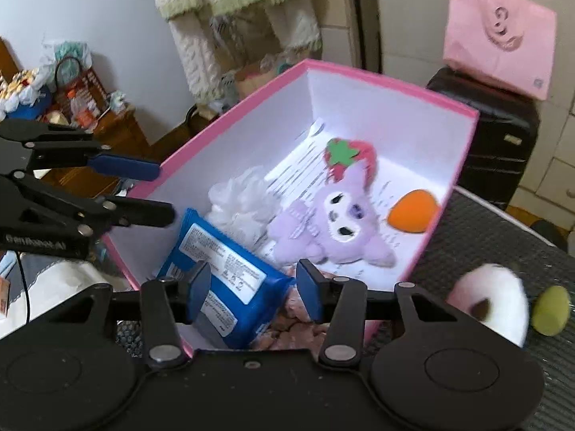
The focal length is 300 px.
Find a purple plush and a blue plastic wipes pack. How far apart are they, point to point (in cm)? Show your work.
Purple plush: at (292, 230), depth ~ 26.3 cm
Blue plastic wipes pack: at (248, 292), depth ~ 22.9 cm
Difference in the image plane ~ 6.0 cm
Depth difference = 26.3 - 22.9 = 3.4 cm
Straight-line distance = sqrt(difference in the image plane**2 + depth difference**2) = sqrt(6.0**2 + 3.4**2) = 6.9 cm
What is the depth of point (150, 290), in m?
0.091
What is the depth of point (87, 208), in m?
0.144
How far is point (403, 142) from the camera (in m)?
0.287
